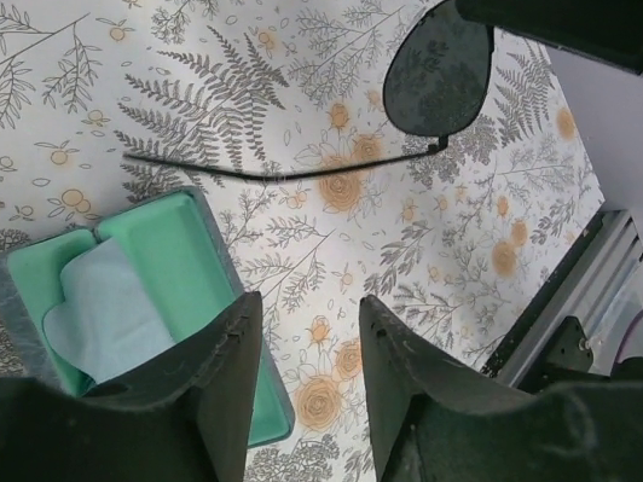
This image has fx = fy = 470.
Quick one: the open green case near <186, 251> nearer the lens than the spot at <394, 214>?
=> yes
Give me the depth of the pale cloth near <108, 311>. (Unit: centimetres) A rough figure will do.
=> approximately 26 cm
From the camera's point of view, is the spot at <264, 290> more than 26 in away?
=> no
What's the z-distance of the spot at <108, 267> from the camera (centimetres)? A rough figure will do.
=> approximately 26 cm
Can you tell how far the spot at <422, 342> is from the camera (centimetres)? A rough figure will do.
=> approximately 10 cm
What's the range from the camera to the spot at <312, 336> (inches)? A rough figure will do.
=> approximately 14 in
